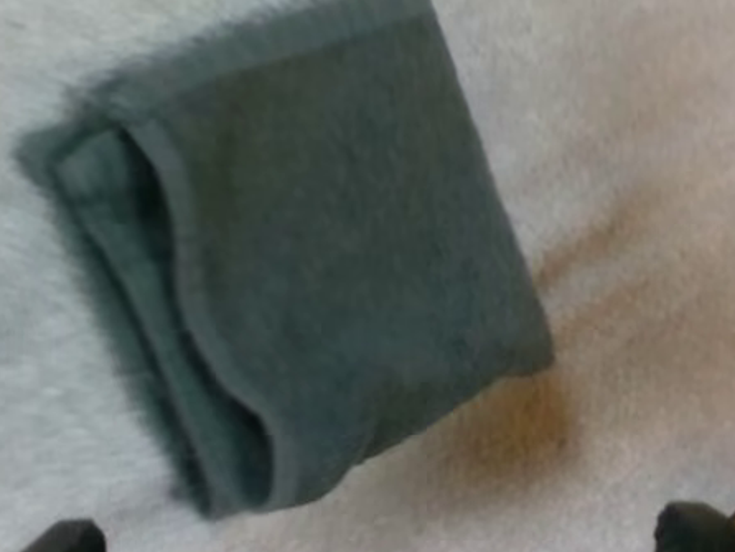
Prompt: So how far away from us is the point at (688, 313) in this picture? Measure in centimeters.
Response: It's 47.3 cm away.

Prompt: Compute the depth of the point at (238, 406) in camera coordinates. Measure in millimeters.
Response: Somewhere near 310 mm.

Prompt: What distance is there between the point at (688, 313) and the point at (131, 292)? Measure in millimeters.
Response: Best guess: 284 mm.

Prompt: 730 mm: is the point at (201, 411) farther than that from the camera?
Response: no

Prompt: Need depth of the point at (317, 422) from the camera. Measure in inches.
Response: 12.8 in, roughly.

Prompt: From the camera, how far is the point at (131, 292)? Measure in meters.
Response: That's 0.292 m.

